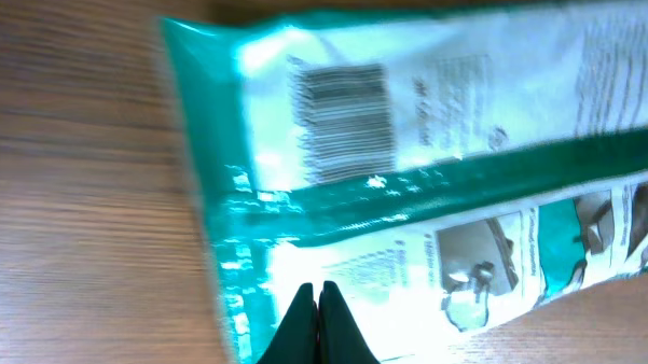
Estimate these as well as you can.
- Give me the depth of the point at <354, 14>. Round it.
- Around 11 centimeters.
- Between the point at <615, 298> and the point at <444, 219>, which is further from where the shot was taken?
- The point at <615, 298>.
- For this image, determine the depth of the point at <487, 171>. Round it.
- Around 13 centimeters.
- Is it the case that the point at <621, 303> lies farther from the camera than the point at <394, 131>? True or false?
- True.
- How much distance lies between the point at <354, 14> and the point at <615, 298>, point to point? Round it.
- Around 21 centimeters.
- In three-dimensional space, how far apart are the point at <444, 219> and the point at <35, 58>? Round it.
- Around 14 centimeters.
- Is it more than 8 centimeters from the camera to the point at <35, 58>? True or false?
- True.
